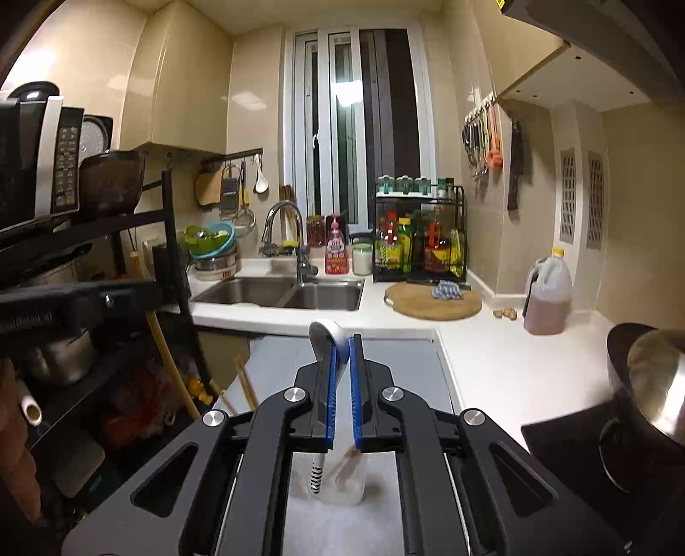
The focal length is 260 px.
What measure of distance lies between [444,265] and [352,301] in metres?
0.423

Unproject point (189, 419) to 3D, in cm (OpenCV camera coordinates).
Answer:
(-58.2, 53.3, 76.5)

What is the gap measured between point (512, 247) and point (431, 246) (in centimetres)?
38.9

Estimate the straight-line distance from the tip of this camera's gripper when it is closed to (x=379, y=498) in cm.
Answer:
33.9

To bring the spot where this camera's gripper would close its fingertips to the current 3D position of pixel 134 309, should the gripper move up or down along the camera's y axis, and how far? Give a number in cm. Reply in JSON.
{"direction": "up", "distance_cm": 2.0}

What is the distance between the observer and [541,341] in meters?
0.561

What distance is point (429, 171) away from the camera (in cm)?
117.8

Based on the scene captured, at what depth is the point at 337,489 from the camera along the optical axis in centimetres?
28.5

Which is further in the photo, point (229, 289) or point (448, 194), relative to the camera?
point (229, 289)

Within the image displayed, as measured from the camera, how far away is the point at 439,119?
3.402 ft

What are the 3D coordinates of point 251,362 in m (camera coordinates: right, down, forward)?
(-0.246, 0.223, 0.655)

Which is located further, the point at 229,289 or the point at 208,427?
the point at 229,289

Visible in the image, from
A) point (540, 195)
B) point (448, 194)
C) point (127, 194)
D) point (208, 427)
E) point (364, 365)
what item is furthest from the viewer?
point (448, 194)

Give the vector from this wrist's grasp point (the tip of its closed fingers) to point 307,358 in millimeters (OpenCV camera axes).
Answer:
(-94, 173, 543)

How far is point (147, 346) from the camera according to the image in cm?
62.4

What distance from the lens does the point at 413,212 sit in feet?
3.707

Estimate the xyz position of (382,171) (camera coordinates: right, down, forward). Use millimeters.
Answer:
(199, -543, 1237)

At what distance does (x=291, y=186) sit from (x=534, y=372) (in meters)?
1.316

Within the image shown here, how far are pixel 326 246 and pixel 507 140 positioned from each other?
0.905 meters

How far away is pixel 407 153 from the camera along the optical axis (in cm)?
118.3

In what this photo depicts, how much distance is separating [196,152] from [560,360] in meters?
1.647

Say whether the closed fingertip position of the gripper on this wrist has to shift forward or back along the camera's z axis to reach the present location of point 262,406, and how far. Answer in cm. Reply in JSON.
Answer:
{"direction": "back", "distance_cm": 5.7}

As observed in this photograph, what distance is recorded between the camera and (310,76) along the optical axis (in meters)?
1.140

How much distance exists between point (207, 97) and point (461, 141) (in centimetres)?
125.0

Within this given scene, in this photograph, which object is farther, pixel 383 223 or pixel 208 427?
pixel 383 223

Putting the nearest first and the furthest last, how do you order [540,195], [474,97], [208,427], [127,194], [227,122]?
1. [208,427]
2. [127,194]
3. [540,195]
4. [474,97]
5. [227,122]

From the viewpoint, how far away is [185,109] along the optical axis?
818 mm
